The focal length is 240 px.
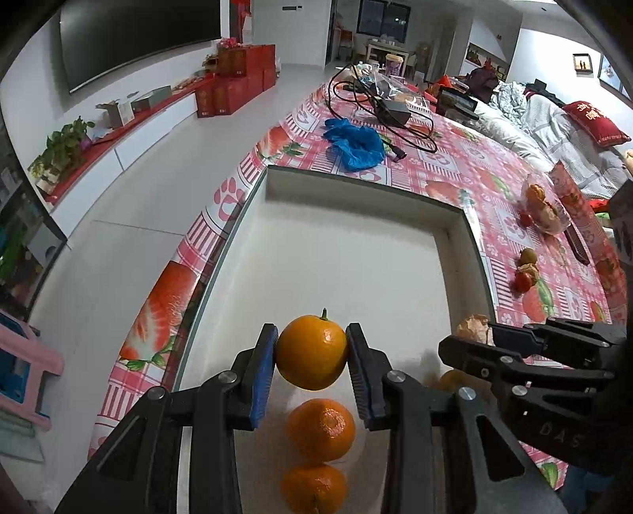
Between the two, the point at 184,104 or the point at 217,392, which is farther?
the point at 184,104

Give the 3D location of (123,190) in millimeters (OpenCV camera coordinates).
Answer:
(-1087, -463, 1048)

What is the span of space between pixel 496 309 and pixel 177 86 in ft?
8.219

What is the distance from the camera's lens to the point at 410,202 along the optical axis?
0.728ft

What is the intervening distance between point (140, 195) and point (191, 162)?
1.203 feet

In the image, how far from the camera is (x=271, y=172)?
21.9cm

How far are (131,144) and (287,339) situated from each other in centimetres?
166.6

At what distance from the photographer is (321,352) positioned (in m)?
0.098

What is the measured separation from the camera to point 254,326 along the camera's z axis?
16.6 centimetres

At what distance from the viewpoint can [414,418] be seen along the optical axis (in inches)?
2.21

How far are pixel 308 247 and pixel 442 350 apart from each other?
0.134m

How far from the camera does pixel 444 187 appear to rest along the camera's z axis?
293 mm

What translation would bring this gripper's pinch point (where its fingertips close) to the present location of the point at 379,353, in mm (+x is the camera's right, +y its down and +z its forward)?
(29, 0, -38)

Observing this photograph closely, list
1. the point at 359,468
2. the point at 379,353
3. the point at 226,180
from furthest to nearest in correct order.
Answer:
1. the point at 226,180
2. the point at 359,468
3. the point at 379,353

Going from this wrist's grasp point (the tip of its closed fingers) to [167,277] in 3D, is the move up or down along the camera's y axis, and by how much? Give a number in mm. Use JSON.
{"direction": "up", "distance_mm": 29}

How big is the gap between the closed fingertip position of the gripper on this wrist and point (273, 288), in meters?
0.064

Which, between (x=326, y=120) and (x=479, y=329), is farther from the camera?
(x=326, y=120)

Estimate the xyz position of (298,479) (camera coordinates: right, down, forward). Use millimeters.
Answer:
(-6, 108, 90)

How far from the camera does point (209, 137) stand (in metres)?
1.403

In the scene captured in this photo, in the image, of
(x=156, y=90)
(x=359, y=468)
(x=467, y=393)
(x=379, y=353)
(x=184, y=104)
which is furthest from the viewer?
(x=184, y=104)

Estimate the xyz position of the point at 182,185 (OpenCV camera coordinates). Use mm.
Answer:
(-675, -446, 1096)

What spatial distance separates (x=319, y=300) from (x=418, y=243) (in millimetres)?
119

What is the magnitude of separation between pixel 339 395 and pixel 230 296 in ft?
0.348

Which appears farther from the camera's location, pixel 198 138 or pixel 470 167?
pixel 198 138

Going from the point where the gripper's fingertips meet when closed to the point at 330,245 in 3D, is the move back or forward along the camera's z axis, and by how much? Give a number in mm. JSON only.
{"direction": "forward", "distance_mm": 81}

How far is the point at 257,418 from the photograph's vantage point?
65 millimetres

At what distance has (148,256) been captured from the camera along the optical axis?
0.846 m
